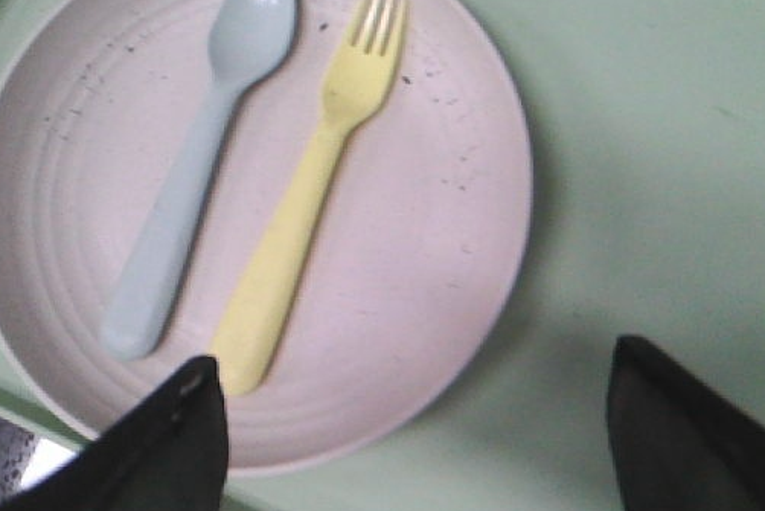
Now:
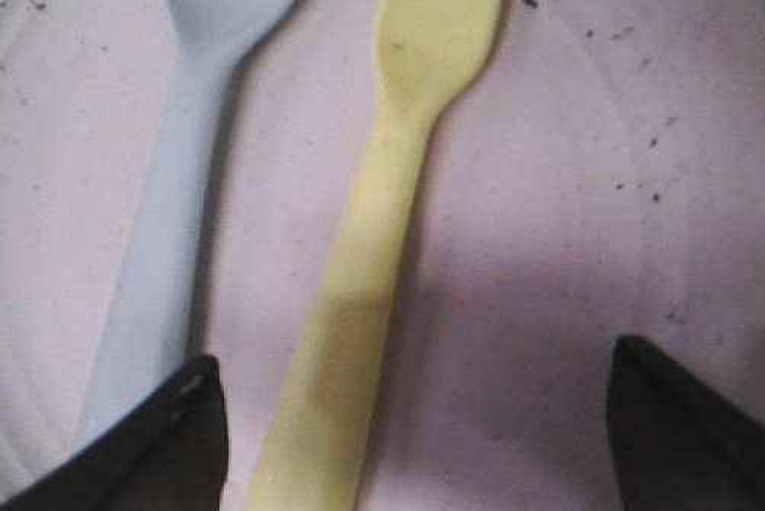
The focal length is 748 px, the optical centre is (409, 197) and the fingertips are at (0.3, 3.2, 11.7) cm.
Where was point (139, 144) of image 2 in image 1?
[176, 132]
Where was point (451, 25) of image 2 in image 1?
[363, 86]
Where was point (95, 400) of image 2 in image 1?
[126, 278]
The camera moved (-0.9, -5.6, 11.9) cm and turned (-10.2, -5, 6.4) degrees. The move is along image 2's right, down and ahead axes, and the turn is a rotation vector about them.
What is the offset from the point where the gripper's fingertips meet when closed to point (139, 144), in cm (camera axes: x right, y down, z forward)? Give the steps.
In image 1: (176, 132)
Lens distortion: small
Without the rotation = (176, 132) rotated by (10.2, 5, -6.4) degrees = (227, 21)
Disparity in y = 21 - 144 = -123 px
Pixels from centre = 21 - 197 = -176 px
Depth = (focal length * move down - pixels from centre * move ahead) / disparity = (748 * (-5.6) - (-176) * 11.9) / (-123) = (-4188.8 - (-2094.4)) / (-123) = -2094.4 / (-123) = 17.0 cm
Right of the camera = (x - centre x) * depth / focal length = (139 - 409) * 17.0 / 748 = -6.1 cm
Down from the camera = (y - centre y) * depth / focal length = (144 - 197) * 17.0 / 748 = -1.2 cm
From the fingertips = (right, down, depth) - fingertips = (-6.1, -1.2, 17.0) - (0.3, 3.2, 11.7) = (-6.4, -4.4, 5.3) cm
Between the fingers? no
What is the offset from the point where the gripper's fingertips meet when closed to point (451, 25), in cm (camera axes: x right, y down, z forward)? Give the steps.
In image 1: (363, 86)
Lens distortion: small
Without the rotation = (363, 86) rotated by (10.2, 5, -6.4) degrees = (408, -52)
Disparity in y = -52 - 25 = -77 px
Pixels from centre = -52 - 197 = -249 px
Depth = (focal length * move down - pixels from centre * move ahead) / disparity = (748 * (-5.6) - (-249) * 11.9) / (-77) = (-4188.8 - (-2963.1)) / (-77) = -1225.7 / (-77) = 15.9 cm
Right of the camera = (x - centre x) * depth / focal length = (451 - 409) * 15.9 / 748 = 0.9 cm
Down from the camera = (y - centre y) * depth / focal length = (25 - 197) * 15.9 / 748 = -3.7 cm
From the fingertips = (right, down, depth) - fingertips = (0.9, -3.7, 15.9) - (0.3, 3.2, 11.7) = (0.6, -6.9, 4.2) cm
Between the fingers? no
